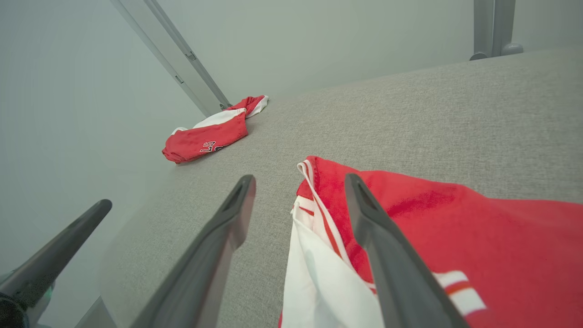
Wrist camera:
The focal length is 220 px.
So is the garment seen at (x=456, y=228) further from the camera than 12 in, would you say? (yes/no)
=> no
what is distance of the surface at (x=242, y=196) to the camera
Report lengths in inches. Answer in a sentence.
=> In camera coordinates, the surface at (x=242, y=196) has a depth of 3.7 in.
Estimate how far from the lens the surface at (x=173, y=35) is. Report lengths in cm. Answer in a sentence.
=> The distance between the lens and the surface at (x=173, y=35) is 82.5 cm.
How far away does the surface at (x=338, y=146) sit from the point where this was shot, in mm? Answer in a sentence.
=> The distance between the lens and the surface at (x=338, y=146) is 273 mm.
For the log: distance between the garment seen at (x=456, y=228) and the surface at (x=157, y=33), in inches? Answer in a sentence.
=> Measured point to point, the garment seen at (x=456, y=228) and the surface at (x=157, y=33) are 40.5 in apart.
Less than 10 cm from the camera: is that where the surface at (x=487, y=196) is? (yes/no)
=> no
